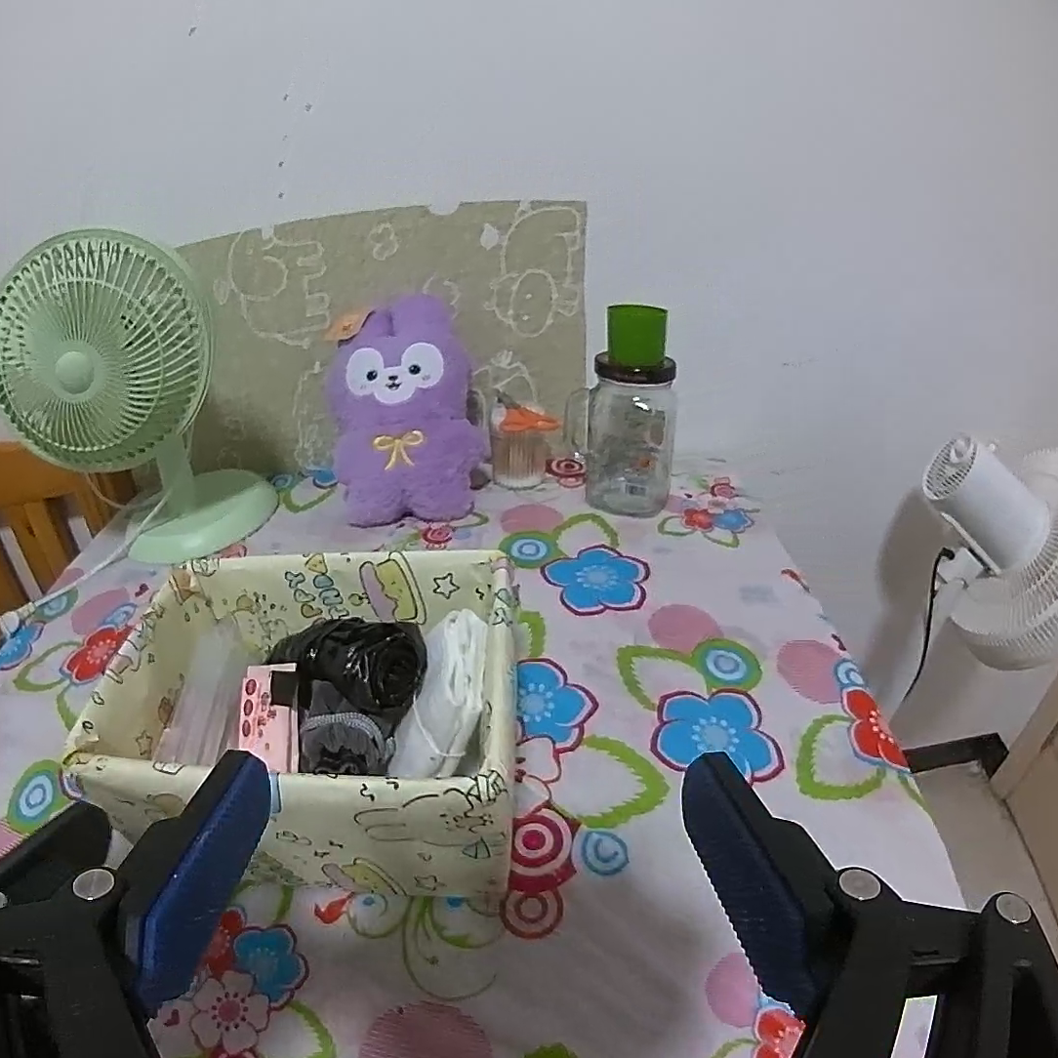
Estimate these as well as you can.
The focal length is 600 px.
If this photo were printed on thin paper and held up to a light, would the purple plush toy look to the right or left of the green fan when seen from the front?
Right
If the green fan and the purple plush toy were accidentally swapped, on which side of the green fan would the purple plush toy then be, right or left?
Left
